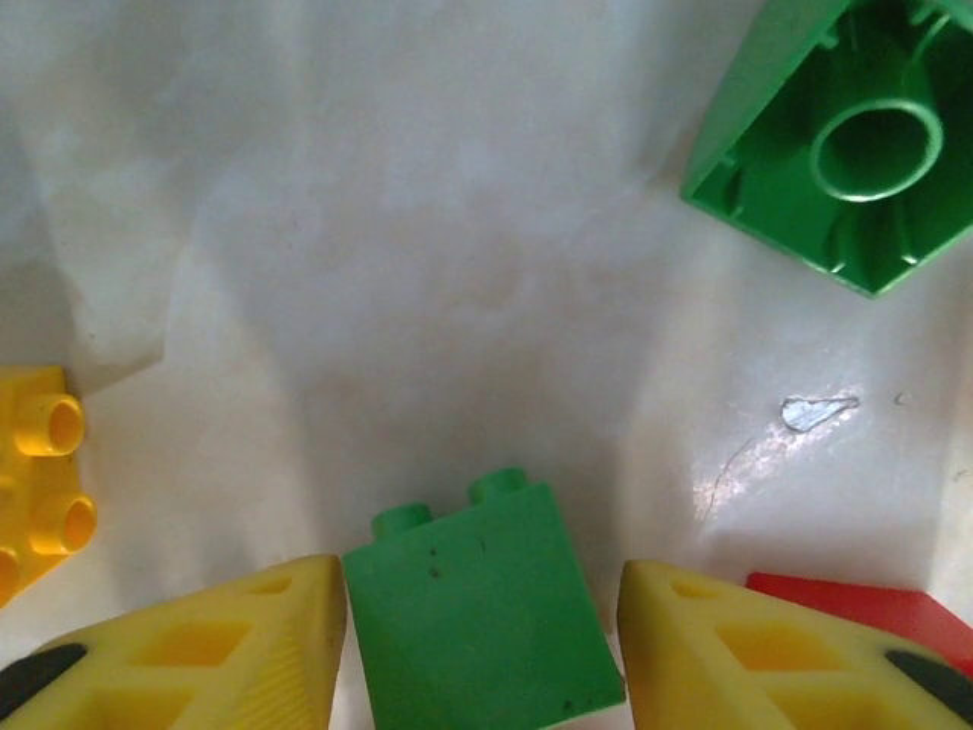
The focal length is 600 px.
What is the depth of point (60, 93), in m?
0.088
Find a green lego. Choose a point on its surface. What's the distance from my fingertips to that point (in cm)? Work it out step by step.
Where the fingertips would meet: at (481, 588), depth ≈ 9.4 cm
Green lego: at (475, 615), depth ≈ 7.9 cm
Ahead = object depth - fingertip depth = 7.9 - 9.4 = -1.5 cm
Right of the fingertips ≈ -0.1 cm
Down from the fingertips ≈ -0.2 cm
Distance = √(ahead² + right² + down²) = √((-1.5)² + (-0.1)² + (-0.2)²) = 1.5 cm
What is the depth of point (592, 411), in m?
0.096
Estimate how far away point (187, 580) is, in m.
0.103
